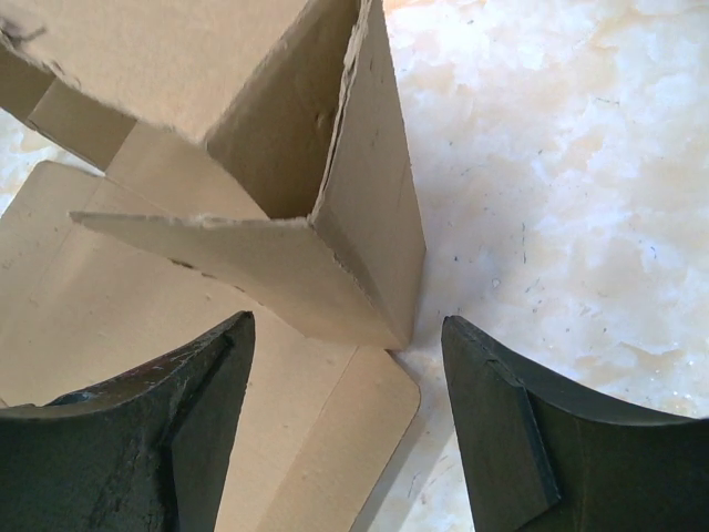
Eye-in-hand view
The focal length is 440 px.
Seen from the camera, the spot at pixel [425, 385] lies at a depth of 9.6 inches.
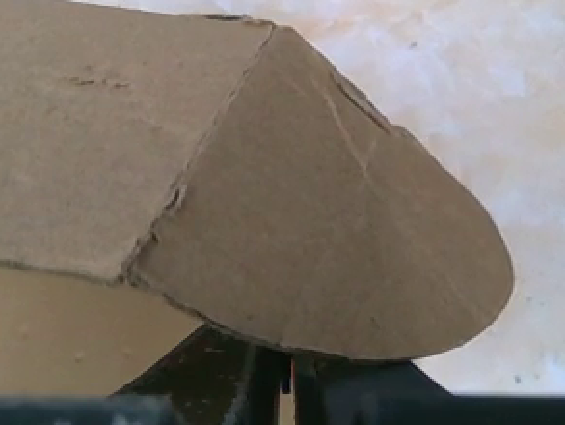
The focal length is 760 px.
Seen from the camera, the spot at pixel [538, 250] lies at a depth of 13.3 inches.
